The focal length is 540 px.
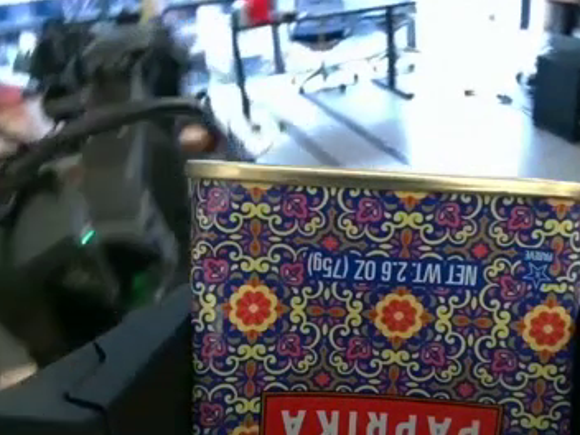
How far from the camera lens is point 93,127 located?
0.383m

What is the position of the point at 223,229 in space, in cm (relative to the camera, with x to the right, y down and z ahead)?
(-1.0, 0.2, 8.0)

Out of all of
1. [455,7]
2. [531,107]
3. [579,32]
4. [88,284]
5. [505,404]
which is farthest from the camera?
[455,7]

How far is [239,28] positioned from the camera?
4242 mm

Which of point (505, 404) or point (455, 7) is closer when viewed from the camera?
point (505, 404)

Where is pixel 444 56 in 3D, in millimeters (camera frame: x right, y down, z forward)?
(1388, -1445, 4708)

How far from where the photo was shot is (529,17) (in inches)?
175.43

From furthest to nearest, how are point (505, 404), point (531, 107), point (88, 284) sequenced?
point (531, 107) > point (88, 284) > point (505, 404)

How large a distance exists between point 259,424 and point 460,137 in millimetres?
3702

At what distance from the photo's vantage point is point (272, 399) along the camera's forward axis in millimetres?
80

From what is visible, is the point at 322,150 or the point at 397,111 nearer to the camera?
the point at 322,150

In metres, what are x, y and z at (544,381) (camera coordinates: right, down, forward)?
(0.038, 0.024, 0.078)

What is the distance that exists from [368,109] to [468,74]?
960 millimetres

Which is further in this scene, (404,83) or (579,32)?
(404,83)

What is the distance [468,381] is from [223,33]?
4.485 meters

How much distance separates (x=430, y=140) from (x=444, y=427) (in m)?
3.635

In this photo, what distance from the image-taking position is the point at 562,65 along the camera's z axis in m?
3.180

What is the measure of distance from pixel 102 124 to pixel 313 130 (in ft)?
11.971

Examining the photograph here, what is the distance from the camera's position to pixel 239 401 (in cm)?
8.1

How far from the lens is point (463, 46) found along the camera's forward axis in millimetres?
4695

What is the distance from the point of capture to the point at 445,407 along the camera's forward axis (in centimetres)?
7.9

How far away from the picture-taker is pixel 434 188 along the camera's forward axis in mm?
76
